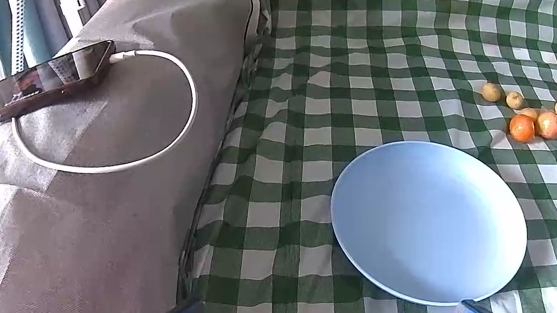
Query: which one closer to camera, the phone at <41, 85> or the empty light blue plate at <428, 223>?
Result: the phone
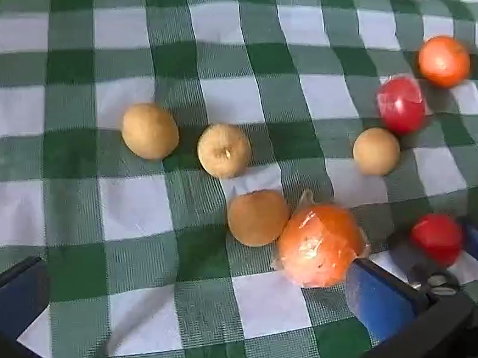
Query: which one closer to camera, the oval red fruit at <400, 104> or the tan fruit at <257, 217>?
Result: the tan fruit
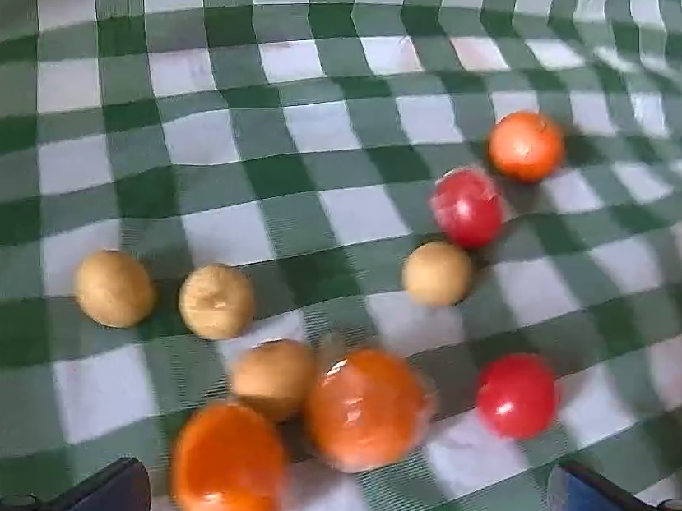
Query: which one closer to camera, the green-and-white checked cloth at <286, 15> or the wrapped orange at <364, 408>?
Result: the wrapped orange
